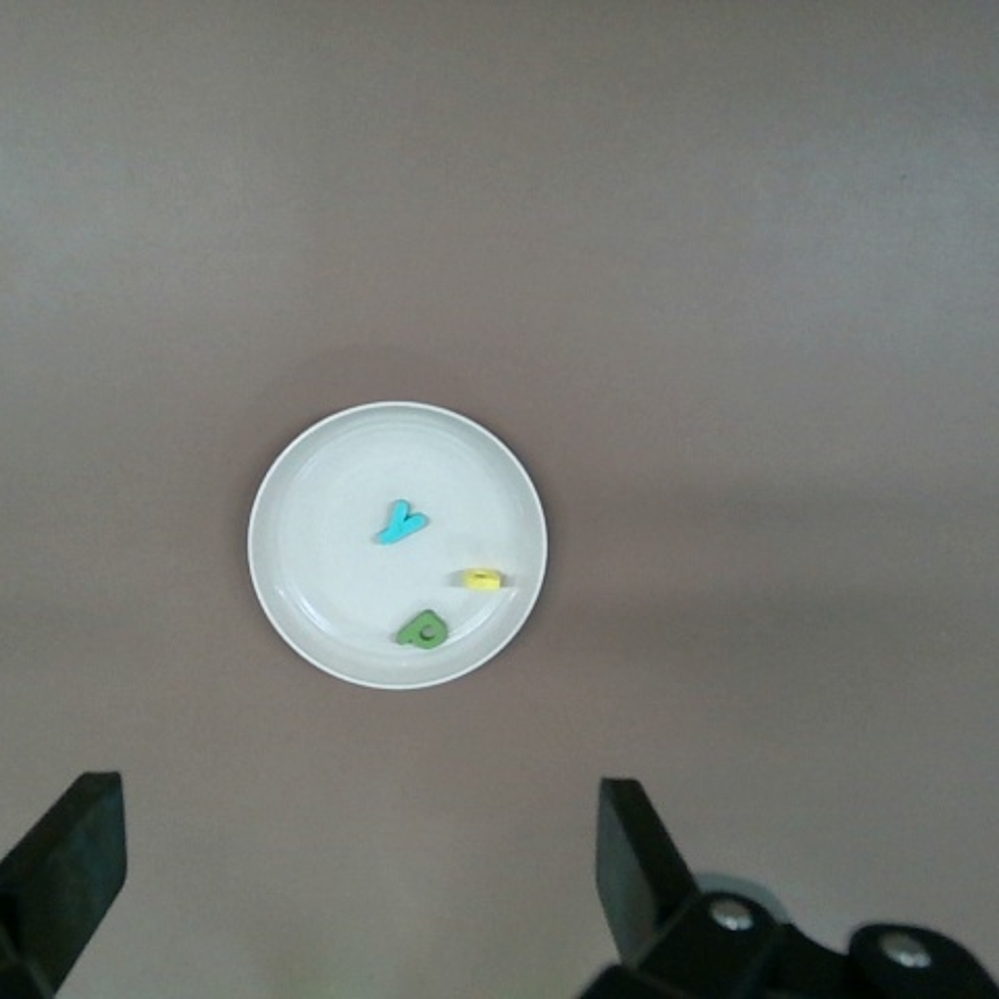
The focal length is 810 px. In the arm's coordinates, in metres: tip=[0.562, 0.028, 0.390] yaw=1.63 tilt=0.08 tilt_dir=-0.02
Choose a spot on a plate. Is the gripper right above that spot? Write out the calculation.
Plate: pixel (396, 498)
Spot straight below the gripper: (402, 480)
Gap right in the image ~ -0.005 m
Gap up in the image ~ -0.012 m
Image right, in the arm's axes = (cos(yaw), sin(yaw)) = (cos(1.63), sin(1.63)) = (-0.059, 0.998)
Image up, in the arm's axes = (-sin(yaw), cos(yaw)) = (-0.998, -0.059)
Move = gap right * image right + gap up * image up = -0.005 * (-0.059, 0.998) + (-0.012) * (-0.998, -0.059) = (0.012, -0.004) m
Target = tip + move = (0.562, 0.028) + (0.012, -0.004) = (0.574, 0.024) m
Length of the move = sqrt(0.012**2 + (-0.004)**2) = 0.013 m
Lined up (within 0.02 m)? 0.013 < 0.02, so yes
